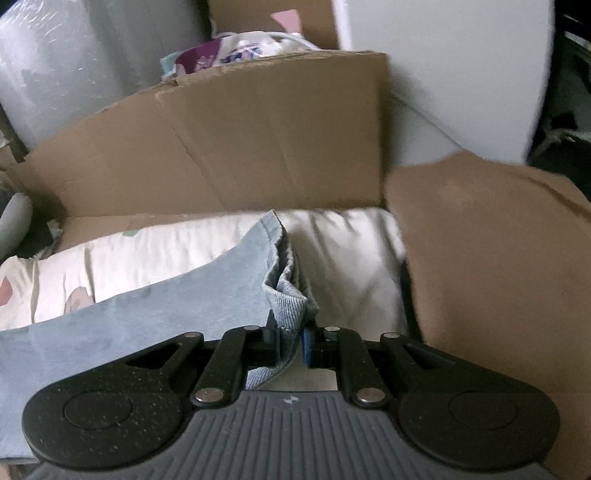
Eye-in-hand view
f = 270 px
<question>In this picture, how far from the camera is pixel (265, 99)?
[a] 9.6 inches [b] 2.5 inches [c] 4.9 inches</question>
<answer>a</answer>
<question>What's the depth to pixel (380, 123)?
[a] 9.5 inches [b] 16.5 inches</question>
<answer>a</answer>
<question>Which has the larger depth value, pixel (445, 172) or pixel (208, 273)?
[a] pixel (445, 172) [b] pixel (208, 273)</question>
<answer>b</answer>
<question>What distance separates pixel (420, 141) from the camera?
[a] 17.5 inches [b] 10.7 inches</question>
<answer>b</answer>
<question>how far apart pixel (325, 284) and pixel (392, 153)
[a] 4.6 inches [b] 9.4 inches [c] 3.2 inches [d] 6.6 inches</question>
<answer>d</answer>
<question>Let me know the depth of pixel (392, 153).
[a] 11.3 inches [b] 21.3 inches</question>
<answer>a</answer>
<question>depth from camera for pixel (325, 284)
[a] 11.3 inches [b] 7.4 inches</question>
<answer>a</answer>
